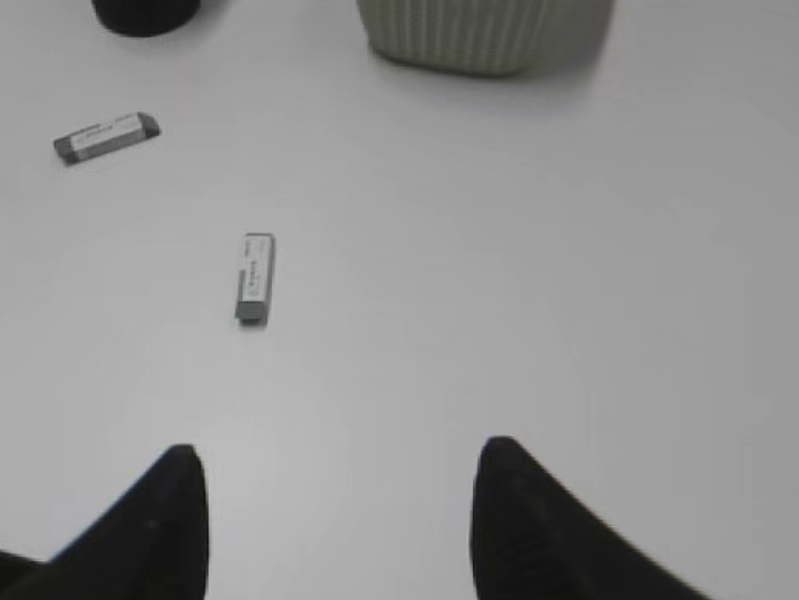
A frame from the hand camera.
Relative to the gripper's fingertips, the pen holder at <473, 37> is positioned 8.8 cm to the right, 5.0 cm up and 40.4 cm forward.
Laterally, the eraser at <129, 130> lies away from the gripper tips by 12.6 cm to the left.
